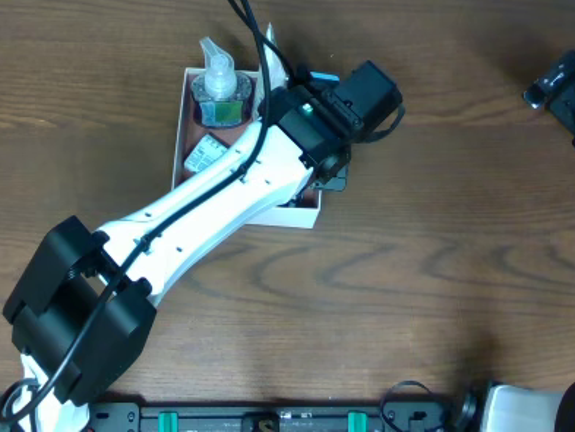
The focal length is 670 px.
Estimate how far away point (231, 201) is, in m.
0.499
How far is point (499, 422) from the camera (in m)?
0.653
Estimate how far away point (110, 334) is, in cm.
43.7
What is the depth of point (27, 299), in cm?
47.7
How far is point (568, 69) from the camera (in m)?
0.684
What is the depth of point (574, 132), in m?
0.666
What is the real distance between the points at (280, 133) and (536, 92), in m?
0.323
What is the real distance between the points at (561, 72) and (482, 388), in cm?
34.3
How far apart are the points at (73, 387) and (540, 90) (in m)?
0.542
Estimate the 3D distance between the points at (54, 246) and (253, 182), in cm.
15.6
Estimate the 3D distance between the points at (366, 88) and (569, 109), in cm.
22.3
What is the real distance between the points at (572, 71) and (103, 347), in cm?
54.6
